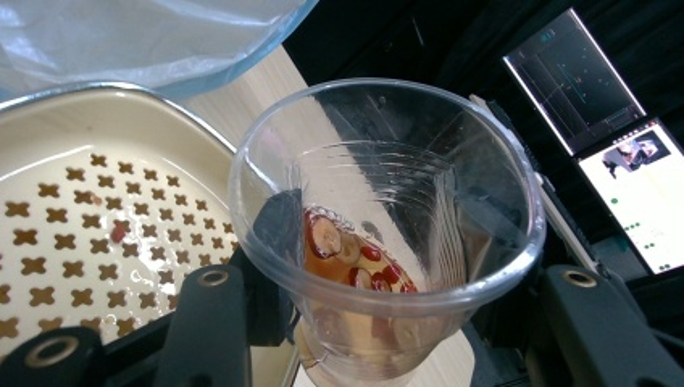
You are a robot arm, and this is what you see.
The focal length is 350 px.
Please determine whether pixel (28, 268) is closer to the camera than pixel (134, 89). Reply YES or NO.
Answer:
YES.
Please determine whether pixel (136, 181) is closer to the camera than pixel (450, 52). Reply YES or NO.
Answer:
YES.
What's the distance to pixel (665, 218) from the camera position?
Answer:
1.65 metres.
Find the distance between pixel (668, 129) and the camera.
Answer:
1.57 metres.
